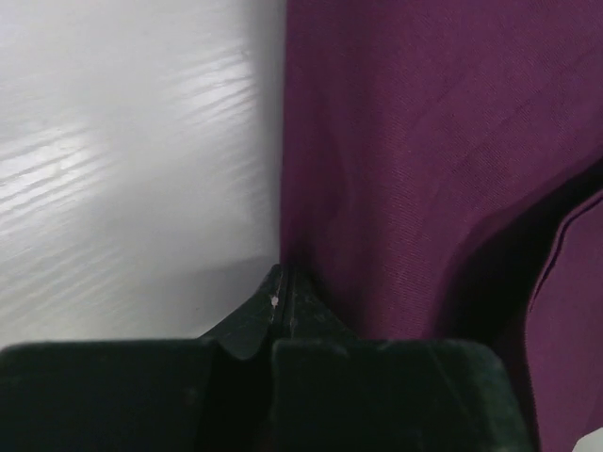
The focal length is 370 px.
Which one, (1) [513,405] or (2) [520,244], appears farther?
(2) [520,244]

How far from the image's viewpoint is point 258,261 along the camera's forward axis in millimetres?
145

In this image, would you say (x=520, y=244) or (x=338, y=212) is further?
(x=520, y=244)

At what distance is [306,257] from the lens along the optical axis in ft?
0.489

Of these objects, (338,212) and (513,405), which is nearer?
(513,405)

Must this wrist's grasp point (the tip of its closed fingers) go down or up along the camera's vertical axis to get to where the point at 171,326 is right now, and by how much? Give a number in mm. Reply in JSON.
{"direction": "down", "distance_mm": 20}

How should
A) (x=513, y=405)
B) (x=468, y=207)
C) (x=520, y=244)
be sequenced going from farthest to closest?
(x=520, y=244) → (x=468, y=207) → (x=513, y=405)

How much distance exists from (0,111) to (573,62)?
218mm

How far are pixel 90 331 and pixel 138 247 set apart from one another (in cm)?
3.4

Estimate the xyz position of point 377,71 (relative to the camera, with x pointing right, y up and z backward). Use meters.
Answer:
(0.026, 0.057, -0.131)

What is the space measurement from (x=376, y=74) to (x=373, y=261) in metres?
0.072

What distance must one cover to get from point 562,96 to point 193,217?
0.175 metres

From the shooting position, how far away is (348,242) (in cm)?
14.9

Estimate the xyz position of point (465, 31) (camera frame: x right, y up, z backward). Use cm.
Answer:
(6.4, 7.9, -14.3)

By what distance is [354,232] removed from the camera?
5.83 inches

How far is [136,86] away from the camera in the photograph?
0.111m

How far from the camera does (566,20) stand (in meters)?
0.154

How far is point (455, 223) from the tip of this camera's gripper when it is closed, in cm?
8.6

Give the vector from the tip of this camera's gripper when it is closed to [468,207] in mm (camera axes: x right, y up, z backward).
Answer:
(85, 28, -27)

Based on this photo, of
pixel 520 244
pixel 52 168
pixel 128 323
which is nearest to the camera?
pixel 52 168

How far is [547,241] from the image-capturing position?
0.205 m

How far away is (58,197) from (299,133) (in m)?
0.082

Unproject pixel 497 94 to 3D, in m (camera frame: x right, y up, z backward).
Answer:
(0.086, 0.060, -0.161)

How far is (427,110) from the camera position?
14.8 cm

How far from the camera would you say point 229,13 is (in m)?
0.116

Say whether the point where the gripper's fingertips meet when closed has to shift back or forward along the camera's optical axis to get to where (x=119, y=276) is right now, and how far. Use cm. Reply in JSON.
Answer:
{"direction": "back", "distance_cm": 2.5}

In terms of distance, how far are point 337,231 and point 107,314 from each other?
0.089m
